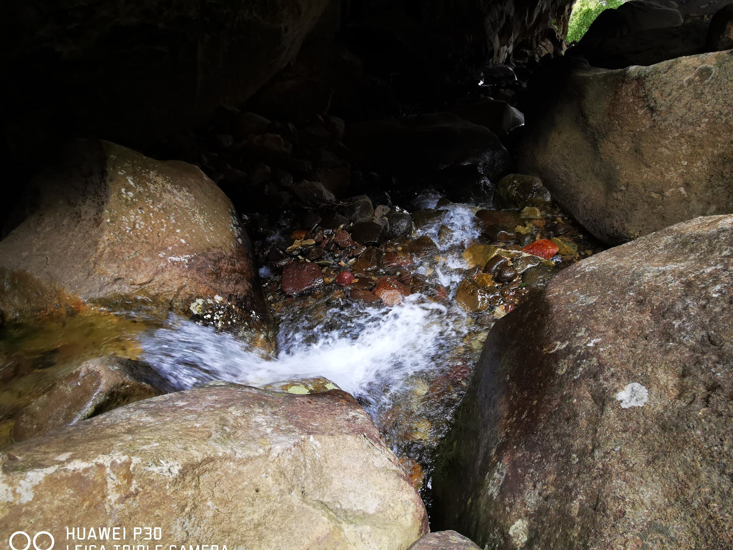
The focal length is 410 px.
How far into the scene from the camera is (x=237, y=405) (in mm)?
1683

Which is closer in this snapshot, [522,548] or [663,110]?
[522,548]

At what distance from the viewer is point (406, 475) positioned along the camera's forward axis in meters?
1.61

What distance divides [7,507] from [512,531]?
1569 millimetres

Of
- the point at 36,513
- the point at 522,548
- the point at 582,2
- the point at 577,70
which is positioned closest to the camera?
the point at 36,513

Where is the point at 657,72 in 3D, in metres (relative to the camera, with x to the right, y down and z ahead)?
(2.51, -1.74, 3.55)

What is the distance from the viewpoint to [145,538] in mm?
1223

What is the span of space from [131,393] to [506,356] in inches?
74.1

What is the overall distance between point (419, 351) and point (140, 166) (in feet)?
9.15

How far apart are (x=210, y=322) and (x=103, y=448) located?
1.92 metres

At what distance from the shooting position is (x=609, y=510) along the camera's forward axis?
1.23m

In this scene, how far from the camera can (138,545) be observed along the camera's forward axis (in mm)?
1208

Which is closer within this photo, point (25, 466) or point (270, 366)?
point (25, 466)

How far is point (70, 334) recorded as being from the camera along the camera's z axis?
2720 millimetres

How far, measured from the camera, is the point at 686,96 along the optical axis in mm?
3368

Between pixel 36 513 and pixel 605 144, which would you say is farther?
pixel 605 144

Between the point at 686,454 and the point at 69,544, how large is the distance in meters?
1.79

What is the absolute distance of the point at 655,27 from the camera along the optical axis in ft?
27.4

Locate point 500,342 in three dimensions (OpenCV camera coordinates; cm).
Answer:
(70, 35, 215)

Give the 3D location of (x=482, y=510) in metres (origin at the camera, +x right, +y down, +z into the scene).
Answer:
(0.46, 0.93, 1.61)

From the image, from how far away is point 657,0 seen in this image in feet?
32.7

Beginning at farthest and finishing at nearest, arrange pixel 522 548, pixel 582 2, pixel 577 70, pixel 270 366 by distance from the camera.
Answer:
pixel 582 2, pixel 577 70, pixel 270 366, pixel 522 548

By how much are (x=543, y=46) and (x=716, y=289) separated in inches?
752
